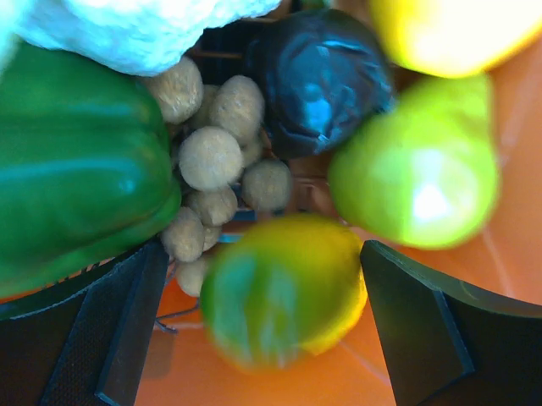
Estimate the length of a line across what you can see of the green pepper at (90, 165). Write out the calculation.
True size ≈ 6.2 cm
Edges: (90, 60), (90, 263)
Size in pixels = 263 − 60 = 203 px
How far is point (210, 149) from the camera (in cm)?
11.7
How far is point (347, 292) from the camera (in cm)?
13.4
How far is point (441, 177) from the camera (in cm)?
12.8
